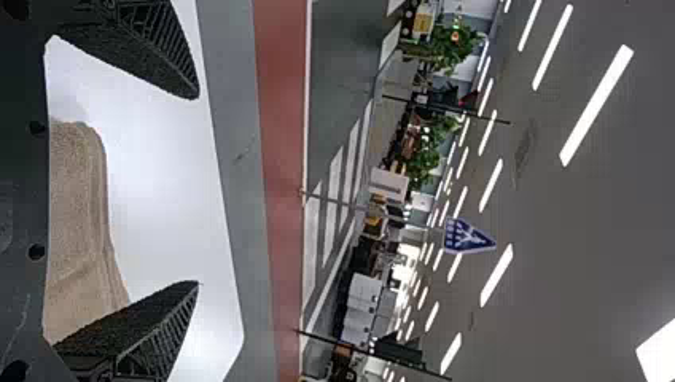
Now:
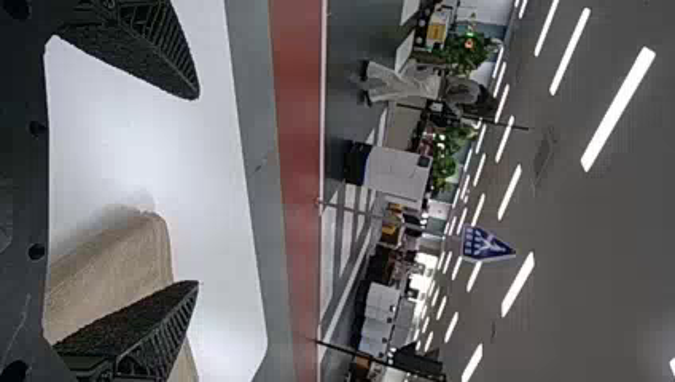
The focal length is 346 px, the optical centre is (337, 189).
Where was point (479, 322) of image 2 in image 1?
[459, 312]
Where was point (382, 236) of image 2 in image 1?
[366, 227]
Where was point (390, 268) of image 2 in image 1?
[373, 259]
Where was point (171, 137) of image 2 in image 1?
[132, 122]
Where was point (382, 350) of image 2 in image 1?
[364, 340]
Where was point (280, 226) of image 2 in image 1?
[263, 217]
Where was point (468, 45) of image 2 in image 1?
[454, 38]
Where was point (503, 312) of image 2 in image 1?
[482, 303]
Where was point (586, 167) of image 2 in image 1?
[565, 163]
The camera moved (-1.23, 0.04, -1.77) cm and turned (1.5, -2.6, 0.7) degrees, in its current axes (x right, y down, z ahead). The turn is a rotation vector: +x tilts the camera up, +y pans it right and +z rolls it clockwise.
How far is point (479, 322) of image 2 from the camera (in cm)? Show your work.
Same point in image 1: (459, 312)
Lens distortion: small
Without the rotation = (459, 312) rotated by (-1.5, 2.6, -0.7) degrees = (480, 323)
Parallax in x = 480 - 479 = 1 px, too small to triangulate
Depth by eye ≈ 676.8 cm
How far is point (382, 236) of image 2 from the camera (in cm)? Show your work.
Same point in image 1: (366, 227)
Lens distortion: small
Without the rotation = (366, 227) rotated by (-1.5, 2.6, -0.7) degrees = (383, 236)
Parallax in x = 383 - 382 = 1 px, too small to triangulate
Depth by eye ≈ 952.0 cm
